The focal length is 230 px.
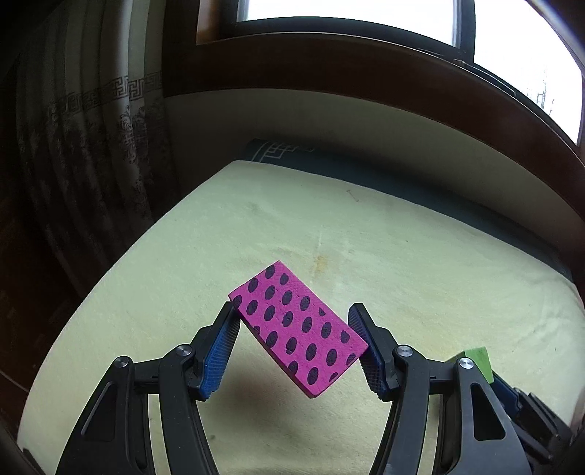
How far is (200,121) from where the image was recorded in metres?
0.400

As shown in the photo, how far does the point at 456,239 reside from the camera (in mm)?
223

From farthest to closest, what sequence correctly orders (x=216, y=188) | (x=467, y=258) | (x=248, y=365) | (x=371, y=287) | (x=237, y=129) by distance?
1. (x=237, y=129)
2. (x=216, y=188)
3. (x=467, y=258)
4. (x=371, y=287)
5. (x=248, y=365)

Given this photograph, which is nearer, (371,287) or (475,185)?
(371,287)

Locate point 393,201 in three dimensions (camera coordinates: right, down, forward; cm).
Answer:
(13.1, -6.0, 26.7)

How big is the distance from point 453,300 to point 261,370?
0.174m

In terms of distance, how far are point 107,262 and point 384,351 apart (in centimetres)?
70.9

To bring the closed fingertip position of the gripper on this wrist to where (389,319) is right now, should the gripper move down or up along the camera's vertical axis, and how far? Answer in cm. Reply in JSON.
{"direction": "down", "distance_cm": 2.0}

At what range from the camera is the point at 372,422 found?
0.099m

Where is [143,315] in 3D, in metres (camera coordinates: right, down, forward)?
(-0.115, 0.052, 0.139)

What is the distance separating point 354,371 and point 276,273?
0.088 meters

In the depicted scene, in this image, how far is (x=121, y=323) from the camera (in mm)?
130

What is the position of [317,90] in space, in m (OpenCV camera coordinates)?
(0.041, -0.256, 0.301)

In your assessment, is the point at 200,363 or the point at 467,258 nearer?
the point at 200,363

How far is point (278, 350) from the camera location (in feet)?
0.250

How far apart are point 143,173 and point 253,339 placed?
474 millimetres

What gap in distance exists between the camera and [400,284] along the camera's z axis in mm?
176

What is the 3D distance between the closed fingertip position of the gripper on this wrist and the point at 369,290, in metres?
0.074

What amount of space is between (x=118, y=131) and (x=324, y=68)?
0.411m

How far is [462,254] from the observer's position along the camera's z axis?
0.673 ft

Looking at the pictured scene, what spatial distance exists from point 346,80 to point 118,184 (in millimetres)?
522

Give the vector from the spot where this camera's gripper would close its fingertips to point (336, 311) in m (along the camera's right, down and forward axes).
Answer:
(0.033, 0.012, 0.027)

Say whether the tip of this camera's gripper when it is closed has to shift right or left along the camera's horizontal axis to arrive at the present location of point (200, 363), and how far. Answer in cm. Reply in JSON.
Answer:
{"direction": "left", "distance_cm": 3.2}

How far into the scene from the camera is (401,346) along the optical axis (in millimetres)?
72

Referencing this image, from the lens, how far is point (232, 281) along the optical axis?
17.1cm

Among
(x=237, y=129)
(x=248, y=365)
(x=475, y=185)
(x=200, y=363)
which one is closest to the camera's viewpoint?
(x=200, y=363)

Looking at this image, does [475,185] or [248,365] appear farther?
[475,185]
